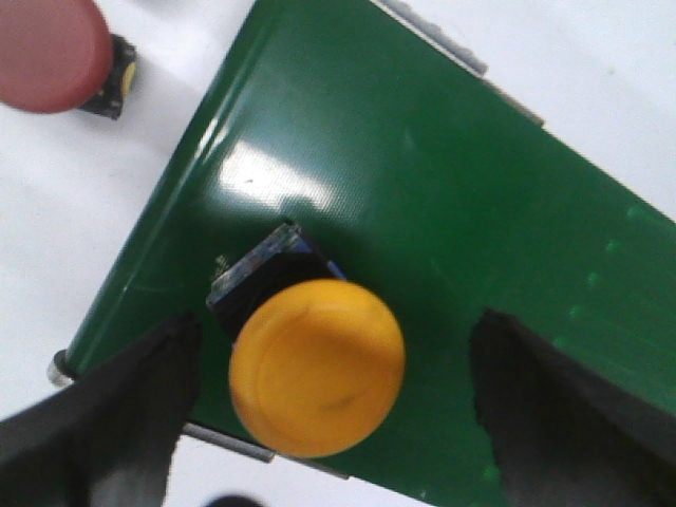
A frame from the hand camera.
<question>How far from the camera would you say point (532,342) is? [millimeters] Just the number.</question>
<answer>98</answer>
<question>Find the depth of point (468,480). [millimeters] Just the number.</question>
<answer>211</answer>
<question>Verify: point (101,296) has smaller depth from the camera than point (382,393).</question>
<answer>no</answer>
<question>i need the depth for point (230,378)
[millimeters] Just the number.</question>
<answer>124</answer>
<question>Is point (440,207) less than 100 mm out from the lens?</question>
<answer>no</answer>
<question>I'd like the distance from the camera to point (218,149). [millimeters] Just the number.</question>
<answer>165</answer>
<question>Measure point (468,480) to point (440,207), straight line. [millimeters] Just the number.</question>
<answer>113</answer>
